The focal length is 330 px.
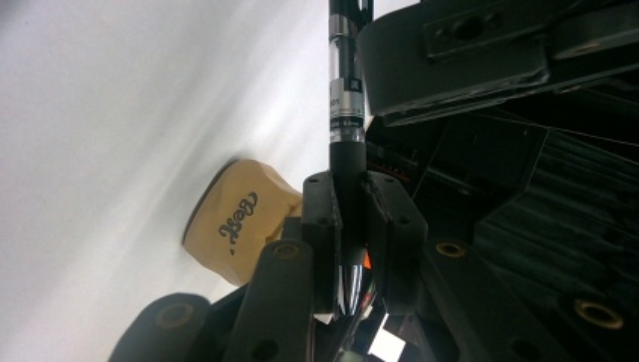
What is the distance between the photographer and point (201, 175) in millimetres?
204

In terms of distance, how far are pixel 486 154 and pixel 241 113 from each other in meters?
2.627

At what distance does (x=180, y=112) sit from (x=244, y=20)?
62 millimetres

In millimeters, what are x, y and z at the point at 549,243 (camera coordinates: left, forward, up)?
(-2430, 3427, -667)

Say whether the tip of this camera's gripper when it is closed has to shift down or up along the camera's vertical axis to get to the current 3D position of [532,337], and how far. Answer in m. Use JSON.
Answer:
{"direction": "down", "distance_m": 0.016}

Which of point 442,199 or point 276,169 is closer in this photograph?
point 276,169

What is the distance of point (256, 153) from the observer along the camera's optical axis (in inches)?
10.02

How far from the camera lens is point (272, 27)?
202 mm

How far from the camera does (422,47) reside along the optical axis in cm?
6.5

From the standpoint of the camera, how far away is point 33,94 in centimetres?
10.7

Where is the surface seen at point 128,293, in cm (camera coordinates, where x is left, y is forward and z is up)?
(11.1, 19.1, -6.6)

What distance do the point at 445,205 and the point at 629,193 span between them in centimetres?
203.2

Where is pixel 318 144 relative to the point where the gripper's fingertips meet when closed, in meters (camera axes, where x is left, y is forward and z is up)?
(0.009, 0.255, 0.047)

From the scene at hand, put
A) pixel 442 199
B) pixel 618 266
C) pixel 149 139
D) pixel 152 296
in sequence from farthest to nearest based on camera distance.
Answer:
pixel 618 266
pixel 442 199
pixel 152 296
pixel 149 139

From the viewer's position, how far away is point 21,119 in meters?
0.107

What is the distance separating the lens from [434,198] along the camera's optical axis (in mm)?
2933

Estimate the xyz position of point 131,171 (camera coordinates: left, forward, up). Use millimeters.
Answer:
(89, 155, 4)

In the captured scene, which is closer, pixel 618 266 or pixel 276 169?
pixel 276 169

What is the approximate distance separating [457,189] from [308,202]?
3.038 metres

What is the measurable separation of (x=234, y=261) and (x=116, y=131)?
97 millimetres

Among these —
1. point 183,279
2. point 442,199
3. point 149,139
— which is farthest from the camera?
point 442,199

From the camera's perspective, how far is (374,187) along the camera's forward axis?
0.279 ft

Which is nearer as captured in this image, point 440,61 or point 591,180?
point 440,61

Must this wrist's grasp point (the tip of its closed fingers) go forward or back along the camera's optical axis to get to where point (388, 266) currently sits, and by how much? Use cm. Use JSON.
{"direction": "back", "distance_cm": 4.2}

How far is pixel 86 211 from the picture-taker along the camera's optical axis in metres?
0.142

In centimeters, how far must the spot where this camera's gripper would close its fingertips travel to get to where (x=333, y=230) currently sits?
4.2

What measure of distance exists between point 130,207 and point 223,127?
7.1cm
